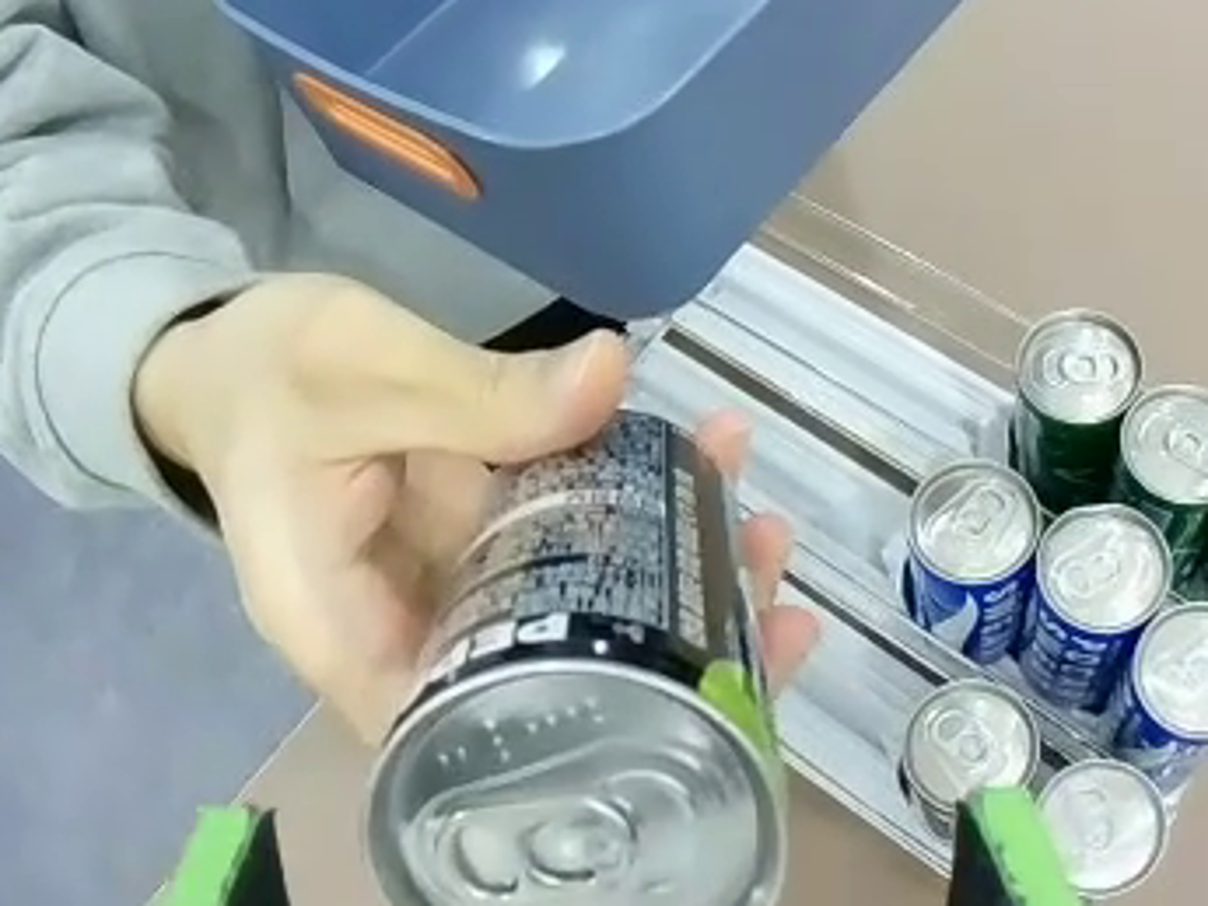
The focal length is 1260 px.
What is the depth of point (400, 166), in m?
0.406
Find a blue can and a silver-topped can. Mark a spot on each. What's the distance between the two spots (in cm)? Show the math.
Blue can: pixel (1101, 557), depth ≈ 45.0 cm
Silver-topped can: pixel (971, 533), depth ≈ 47.1 cm
Gap in the image plane ≈ 4.7 cm
Depth gap = 47.1 − 45.0 = 2.1 cm
Total distance = √(gap in the image plane² + depth gap²) = √(4.7² + 2.1²) = 5.1 cm
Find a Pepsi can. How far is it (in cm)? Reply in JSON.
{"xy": [1195, 683], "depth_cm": 42.0}
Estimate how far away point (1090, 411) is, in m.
0.477
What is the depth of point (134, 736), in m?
1.658
